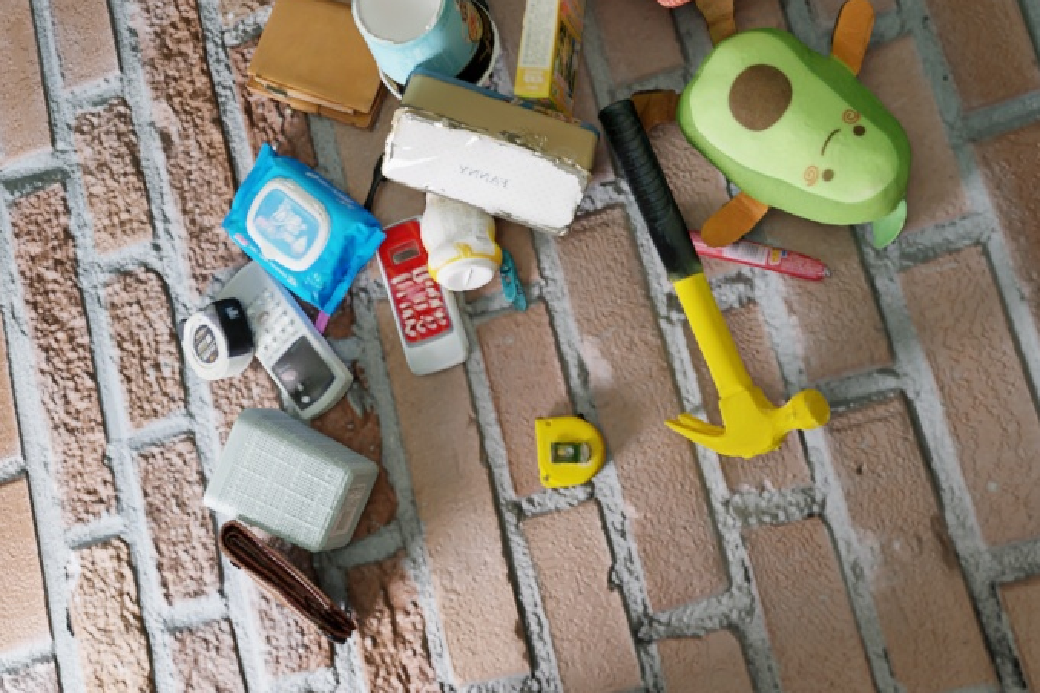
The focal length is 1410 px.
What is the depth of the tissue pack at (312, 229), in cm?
124.1
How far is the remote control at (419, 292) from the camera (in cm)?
122.0
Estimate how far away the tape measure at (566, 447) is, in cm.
115.3
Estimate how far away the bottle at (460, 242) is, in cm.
119.8
